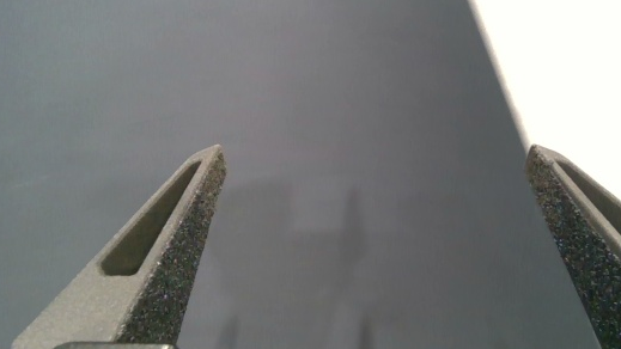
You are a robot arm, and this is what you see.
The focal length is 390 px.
(1) Which object has the greater depth, pixel 543,151 or pixel 245,169?
Solution: pixel 245,169
